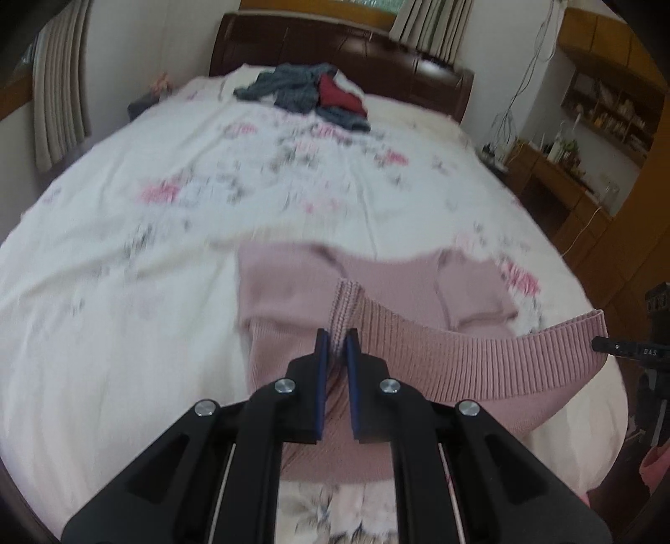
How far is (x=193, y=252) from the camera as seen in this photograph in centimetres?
33.6

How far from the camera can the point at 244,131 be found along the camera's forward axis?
676mm

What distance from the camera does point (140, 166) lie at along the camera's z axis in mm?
445

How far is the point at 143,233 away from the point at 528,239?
988 mm

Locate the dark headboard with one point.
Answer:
[335, 46]

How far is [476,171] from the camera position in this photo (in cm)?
97.7

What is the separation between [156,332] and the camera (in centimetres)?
24.1

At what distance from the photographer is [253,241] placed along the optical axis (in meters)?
0.39

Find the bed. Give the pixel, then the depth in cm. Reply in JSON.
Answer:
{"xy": [126, 251], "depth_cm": 29.2}

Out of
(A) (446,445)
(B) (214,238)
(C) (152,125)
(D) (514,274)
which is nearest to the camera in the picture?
(A) (446,445)

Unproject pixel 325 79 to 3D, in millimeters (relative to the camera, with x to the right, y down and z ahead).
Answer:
(-55, -981, 1014)

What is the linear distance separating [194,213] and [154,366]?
27.7 centimetres

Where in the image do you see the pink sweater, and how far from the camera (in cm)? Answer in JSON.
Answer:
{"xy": [285, 301], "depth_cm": 33.0}

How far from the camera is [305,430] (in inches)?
2.52

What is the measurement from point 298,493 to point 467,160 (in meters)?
1.36

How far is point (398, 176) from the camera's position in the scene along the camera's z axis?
71.5 cm

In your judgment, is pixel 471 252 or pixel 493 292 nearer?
pixel 493 292

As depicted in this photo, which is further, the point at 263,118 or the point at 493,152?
the point at 493,152

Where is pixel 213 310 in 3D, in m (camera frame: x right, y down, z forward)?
(-0.152, 0.044, 0.291)

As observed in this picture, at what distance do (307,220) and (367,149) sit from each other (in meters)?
0.48
